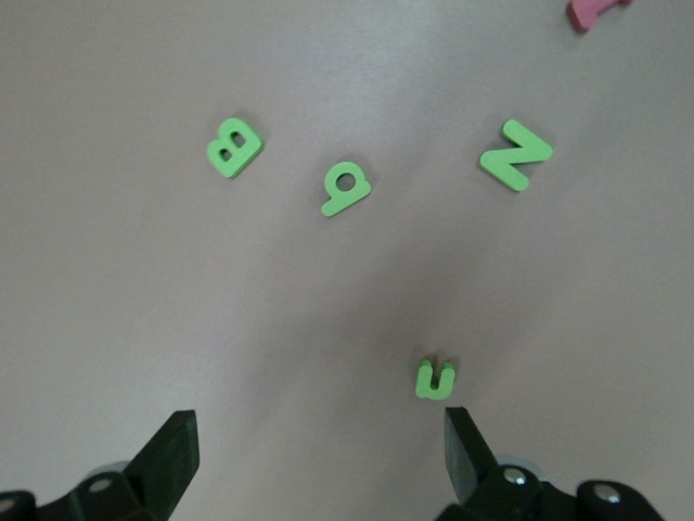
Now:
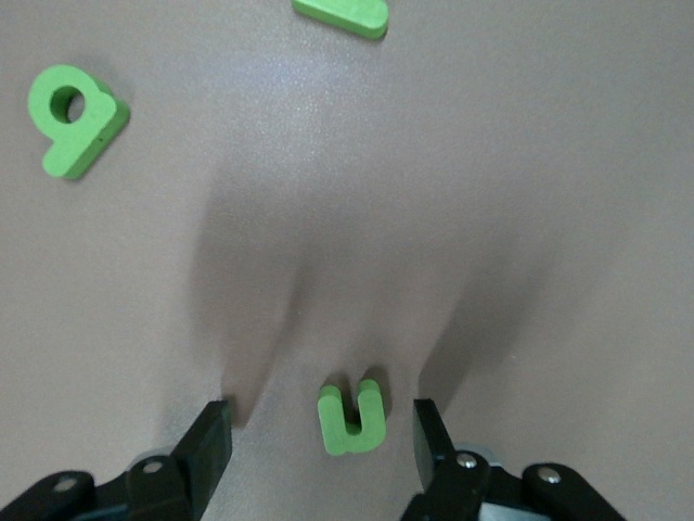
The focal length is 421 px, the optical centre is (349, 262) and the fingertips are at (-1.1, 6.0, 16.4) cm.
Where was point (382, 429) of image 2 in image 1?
[450, 389]
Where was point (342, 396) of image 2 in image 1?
[432, 367]
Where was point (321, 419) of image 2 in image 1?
[418, 376]
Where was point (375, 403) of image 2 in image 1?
[450, 376]
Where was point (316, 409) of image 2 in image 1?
[416, 370]
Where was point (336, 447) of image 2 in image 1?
[422, 394]
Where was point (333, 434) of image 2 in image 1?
[422, 386]
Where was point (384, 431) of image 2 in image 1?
[450, 391]
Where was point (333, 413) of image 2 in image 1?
[425, 374]
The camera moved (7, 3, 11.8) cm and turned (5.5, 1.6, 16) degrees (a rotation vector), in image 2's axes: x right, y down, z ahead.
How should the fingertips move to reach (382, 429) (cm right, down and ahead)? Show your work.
In image 1: (450, 389)
Lens distortion: small
Corrected for the turn = (450, 389) rotated by (-5.5, -1.6, -16) degrees = (478, 400)
Shift in x = 478 − 382 = 96 px
Pixels from centre = 478 − 349 = 129 px
Depth = (focal length × move right − pixels from centre × move ahead) / shift = (421 × 7 − 129 × 11.8) / 96 = (2947 − 1522.2) / 96 = 1424.8 / 96 = 14.8 cm
Right of the camera = (x − centre x) × depth / focal length = (382 − 349) × 14.8 / 421 = 1.2 cm
Down from the camera = (y − centre y) × depth / focal length = (429 − 262) × 14.8 / 421 = 5.9 cm
From the fingertips = (right, down, depth) − fingertips = (1.2, 5.9, 14.8) − (-1.1, 6.0, 16.4) = (2.3, -0.1, -1.6) cm
Would the fingertips close on that exact spot? maybe
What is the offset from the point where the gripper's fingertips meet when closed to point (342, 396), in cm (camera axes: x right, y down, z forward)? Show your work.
In image 1: (432, 367)
Lens distortion: small
Corrected for the turn = (432, 367) rotated by (-5.5, -1.6, -16) degrees = (454, 384)
Shift in x = 454 − 342 = 112 px
Pixels from centre = 454 − 349 = 105 px
Depth = (focal length × move right − pixels from centre × move ahead) / shift = (421 × 7 − 105 × 11.8) / 112 = (2947 − 1239) / 112 = 1708 / 112 = 15.2 cm
Right of the camera = (x − centre x) × depth / focal length = (342 − 349) × 15.2 / 421 = -0.3 cm
Down from the camera = (y − centre y) × depth / focal length = (396 − 262) × 15.2 / 421 = 4.8 cm
From the fingertips = (right, down, depth) − fingertips = (-0.3, 4.8, 15.2) − (-1.1, 6.0, 16.4) = (0.8, -1.2, -1.2) cm
Would the fingertips close on that exact spot? maybe
